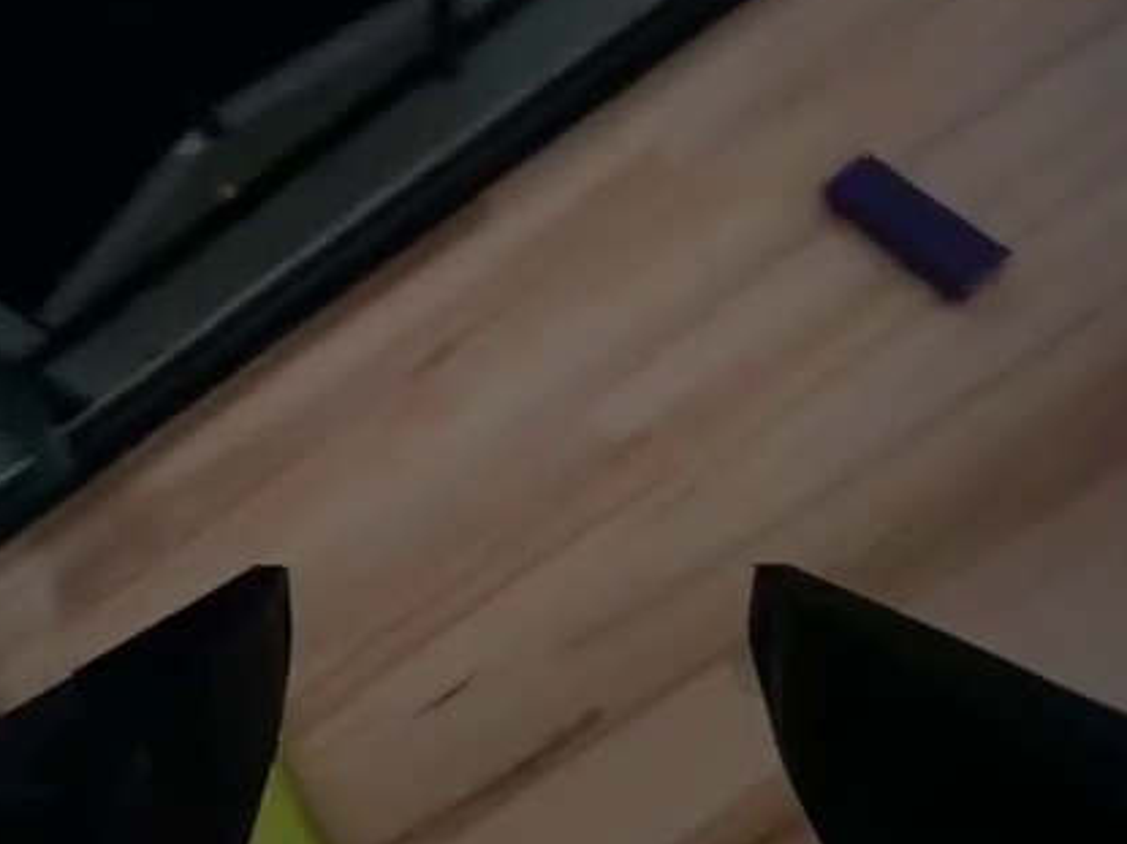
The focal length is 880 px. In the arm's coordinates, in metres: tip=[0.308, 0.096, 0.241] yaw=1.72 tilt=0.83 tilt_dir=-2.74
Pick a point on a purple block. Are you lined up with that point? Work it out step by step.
Purple block: at (927, 234)
Where the gripper would land if it went straight down: (644, 784)
Error right in the picture: about 0.133 m
Error up in the picture: about 0.200 m
Picture right, in the arm's axes = (cos(yaw), sin(yaw)) = (cos(1.72), sin(1.72)) = (-0.149, 0.989)
Picture up, in the arm's axes = (-sin(yaw), cos(yaw)) = (-0.989, -0.149)
Move = error right * picture right + error up * picture up = 0.133 * (-0.149, 0.989) + 0.200 * (-0.989, -0.149) = (-0.218, 0.102) m
Target = tip + move = (0.308, 0.096) + (-0.218, 0.102) = (0.090, 0.198) m
Length of the move = sqrt((-0.218)^2 + 0.102^2) = 0.241 m
Lined up (within 0.02 m)? 0.241 >= 0.02, so no
